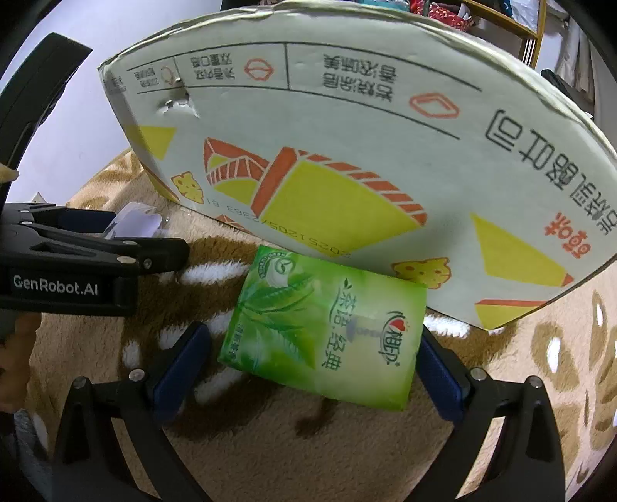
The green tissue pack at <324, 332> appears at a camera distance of 8 centimeters.
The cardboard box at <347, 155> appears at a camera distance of 6 centimeters.
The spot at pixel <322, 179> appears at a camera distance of 7 centimeters.
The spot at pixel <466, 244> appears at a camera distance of 7 centimeters.
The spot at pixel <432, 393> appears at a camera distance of 7 centimeters.
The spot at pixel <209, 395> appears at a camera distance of 9 centimeters.
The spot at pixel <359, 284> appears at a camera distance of 9 centimeters.
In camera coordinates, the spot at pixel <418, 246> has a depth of 8 centimeters.
